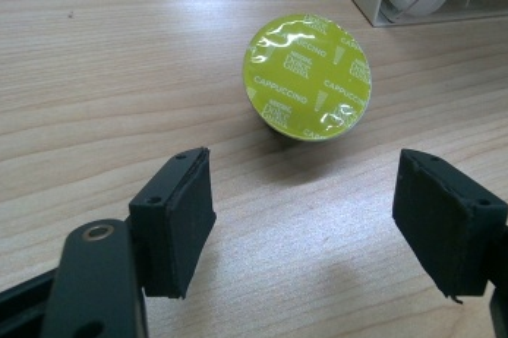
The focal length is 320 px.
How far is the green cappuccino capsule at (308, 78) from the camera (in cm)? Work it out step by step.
Real size ≈ 5.2 cm
Edges: (243, 78), (371, 78)
Size in pixels = 371 - 243 = 128 px
Distance = focal length × real size / size in pixels = 320 × 5.2 / 128 = 13.0 cm
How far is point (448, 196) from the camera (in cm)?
7.7
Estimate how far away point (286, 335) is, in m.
0.107
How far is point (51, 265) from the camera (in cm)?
10.8
